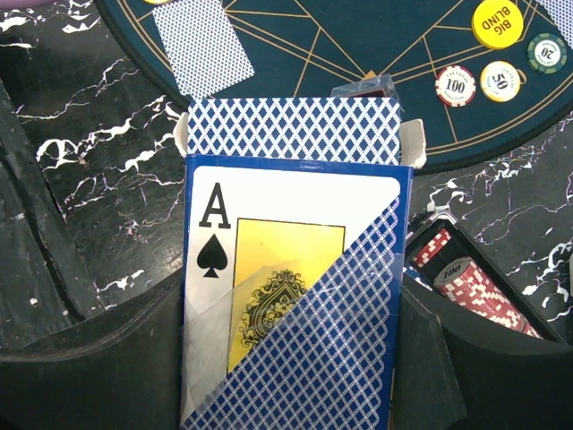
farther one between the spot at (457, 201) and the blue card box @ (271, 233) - The spot at (457, 201)
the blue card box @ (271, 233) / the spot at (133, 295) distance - 11 inches
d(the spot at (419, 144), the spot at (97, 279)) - 13 inches
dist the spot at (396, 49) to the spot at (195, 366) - 14 inches
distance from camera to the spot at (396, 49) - 15 inches
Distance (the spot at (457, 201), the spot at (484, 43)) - 6 inches
